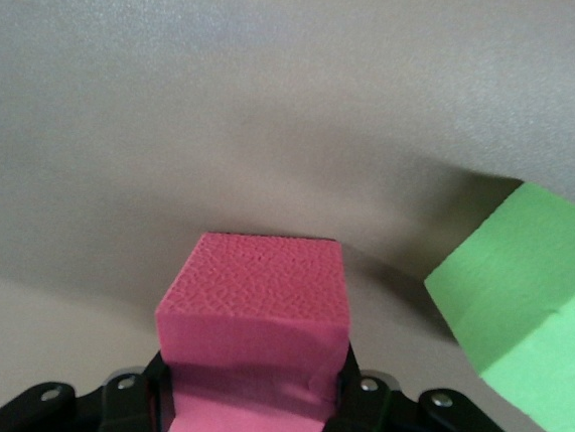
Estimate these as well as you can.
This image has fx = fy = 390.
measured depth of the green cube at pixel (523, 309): 12 cm
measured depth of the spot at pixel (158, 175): 17 cm
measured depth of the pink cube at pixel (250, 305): 13 cm
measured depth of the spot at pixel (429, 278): 17 cm
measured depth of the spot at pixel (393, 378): 19 cm
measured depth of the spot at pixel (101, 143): 16 cm
